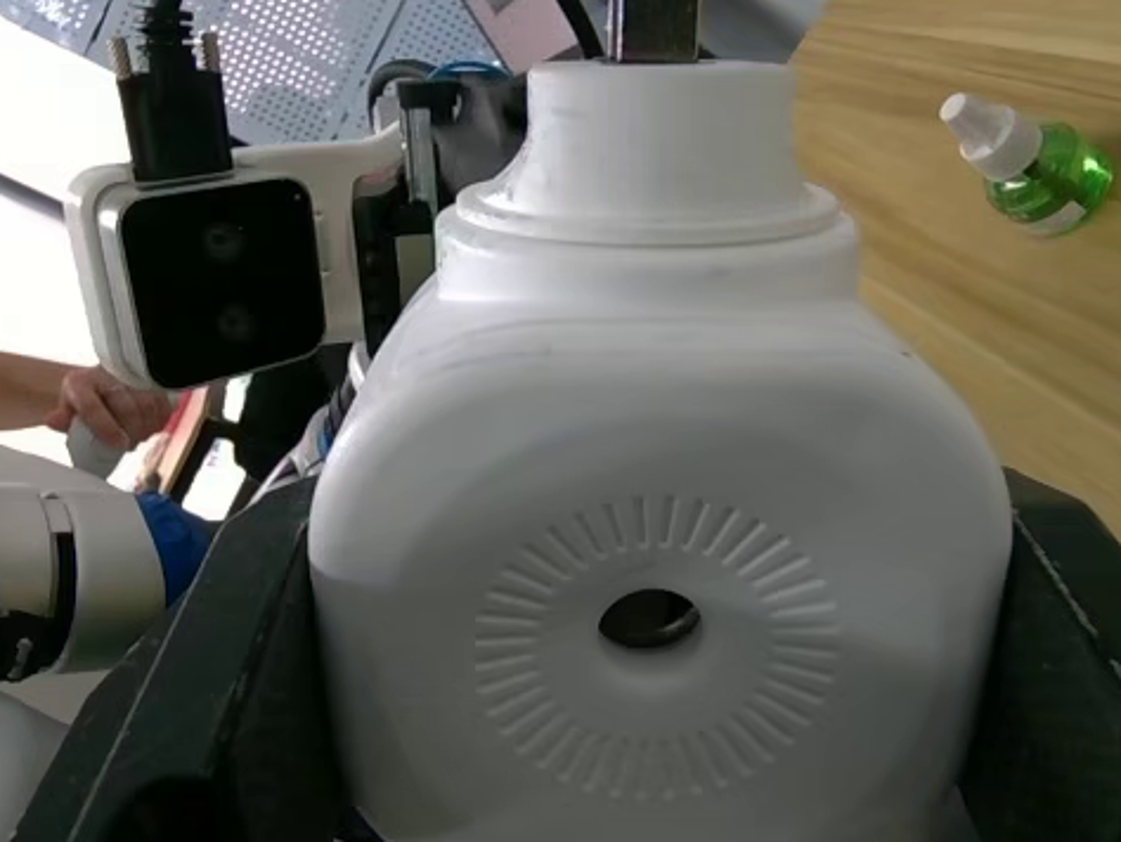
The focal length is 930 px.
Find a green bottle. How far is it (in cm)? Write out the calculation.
Location: (1048, 176)
Edge pixels: (945, 101), (1093, 212)
Span in the image = √((1093 - 945)² + (212 - 101)²) = 185 px
Physical span ≈ 7.9 cm
Distance = focal length · physical span / span in the image = 930 · 7.9 / 185 = 39.7 cm
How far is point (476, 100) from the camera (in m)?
0.187
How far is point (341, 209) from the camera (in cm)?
18.7
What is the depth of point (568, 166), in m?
0.071
